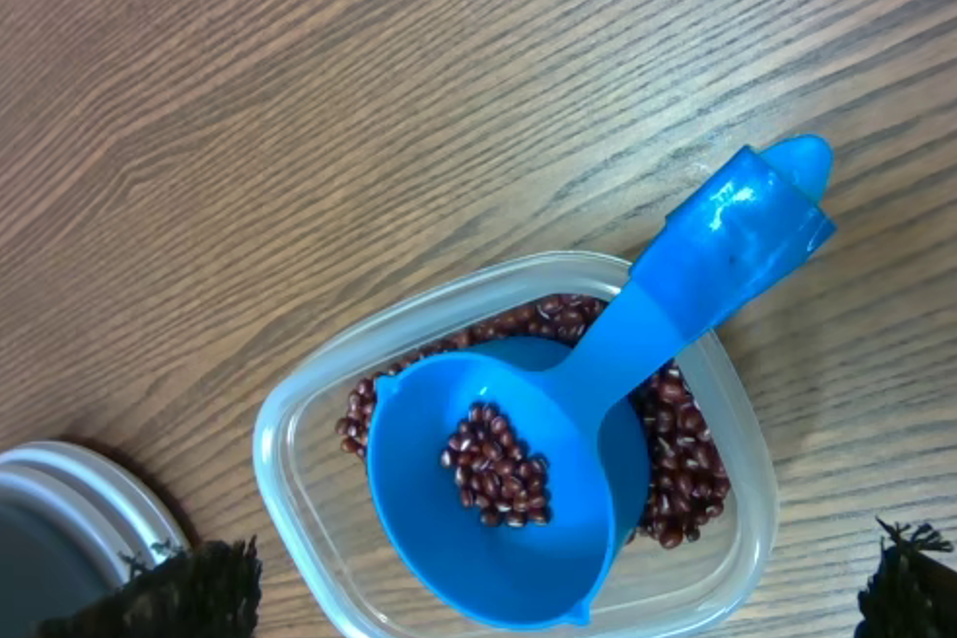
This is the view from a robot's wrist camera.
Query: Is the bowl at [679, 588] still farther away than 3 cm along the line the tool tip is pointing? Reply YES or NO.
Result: YES
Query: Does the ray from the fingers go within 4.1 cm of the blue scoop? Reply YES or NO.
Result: NO
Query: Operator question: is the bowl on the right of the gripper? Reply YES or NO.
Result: YES
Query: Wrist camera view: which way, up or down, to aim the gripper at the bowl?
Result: down
